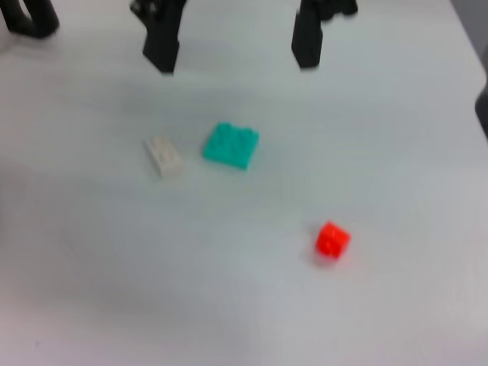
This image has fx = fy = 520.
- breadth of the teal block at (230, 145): 0.033 metres
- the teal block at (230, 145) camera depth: 0.347 metres
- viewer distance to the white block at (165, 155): 0.339 metres
